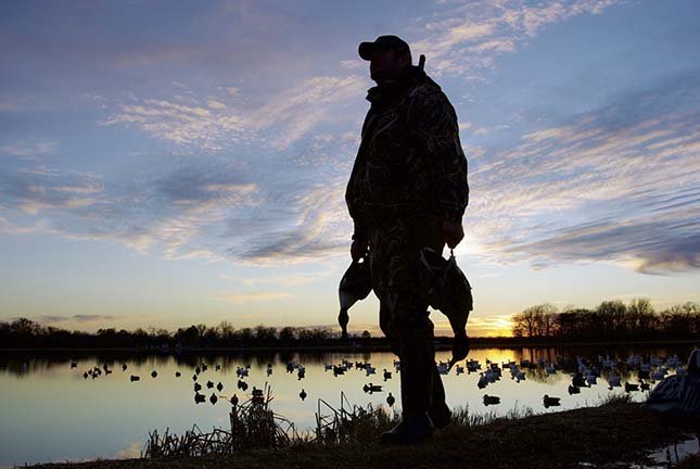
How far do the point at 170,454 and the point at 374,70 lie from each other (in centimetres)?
478

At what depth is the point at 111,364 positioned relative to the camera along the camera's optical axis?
219ft

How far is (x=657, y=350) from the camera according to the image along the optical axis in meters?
71.0

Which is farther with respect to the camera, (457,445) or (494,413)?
(494,413)

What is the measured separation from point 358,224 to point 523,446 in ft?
7.26

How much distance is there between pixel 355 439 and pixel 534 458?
248 cm

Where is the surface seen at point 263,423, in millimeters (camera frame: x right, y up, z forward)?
(-1070, -2334, 7508)

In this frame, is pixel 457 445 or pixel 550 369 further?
pixel 550 369

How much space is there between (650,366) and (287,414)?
1941cm

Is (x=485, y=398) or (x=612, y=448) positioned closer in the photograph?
(x=612, y=448)

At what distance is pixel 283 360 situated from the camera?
7119 centimetres

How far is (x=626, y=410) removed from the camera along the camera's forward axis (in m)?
6.62

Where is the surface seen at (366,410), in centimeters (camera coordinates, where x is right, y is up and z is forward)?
(23, -254, 878)

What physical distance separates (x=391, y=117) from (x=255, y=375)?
136 ft

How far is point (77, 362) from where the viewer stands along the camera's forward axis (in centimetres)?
7119

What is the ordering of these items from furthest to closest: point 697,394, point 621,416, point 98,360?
point 98,360 → point 621,416 → point 697,394

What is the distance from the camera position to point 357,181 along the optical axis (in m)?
5.13

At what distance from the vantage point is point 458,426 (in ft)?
19.3

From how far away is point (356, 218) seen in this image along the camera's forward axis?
17.2 ft

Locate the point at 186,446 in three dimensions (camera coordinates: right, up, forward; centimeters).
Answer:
(-188, -244, 700)

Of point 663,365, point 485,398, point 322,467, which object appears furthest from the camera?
point 663,365

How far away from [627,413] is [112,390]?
109 ft

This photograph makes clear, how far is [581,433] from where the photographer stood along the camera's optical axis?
5203 mm
